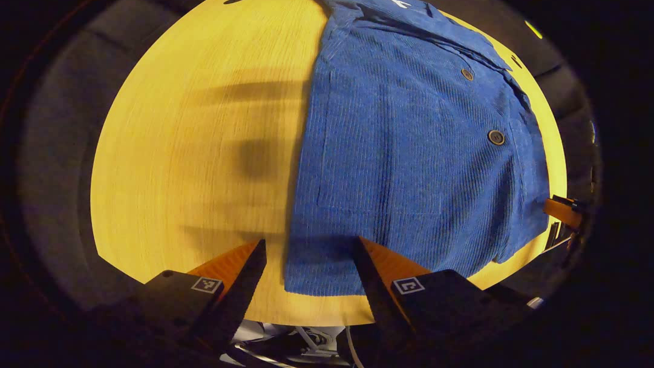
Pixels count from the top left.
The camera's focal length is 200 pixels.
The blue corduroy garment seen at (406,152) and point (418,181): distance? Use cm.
Roughly 3.2 centimeters

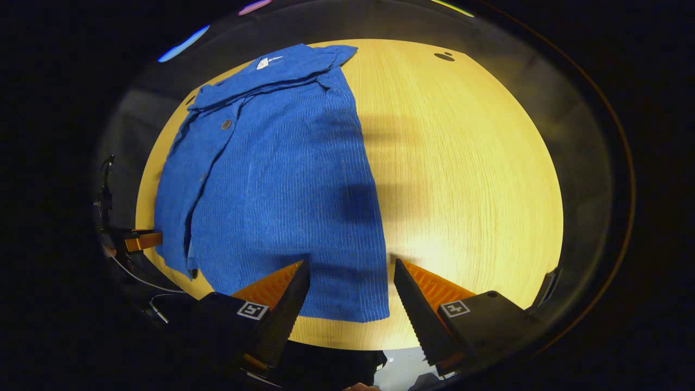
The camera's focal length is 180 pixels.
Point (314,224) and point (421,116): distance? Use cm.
Roughly 19.7 centimeters

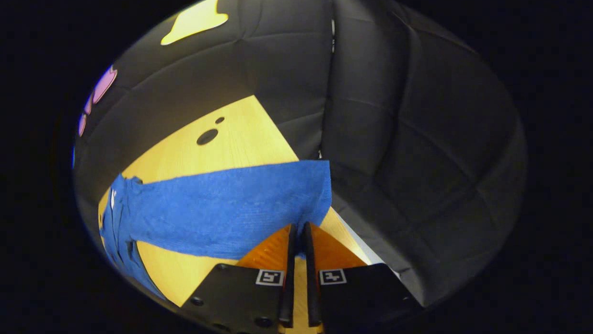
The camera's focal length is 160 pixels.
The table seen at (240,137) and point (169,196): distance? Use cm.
Roughly 18.0 centimeters

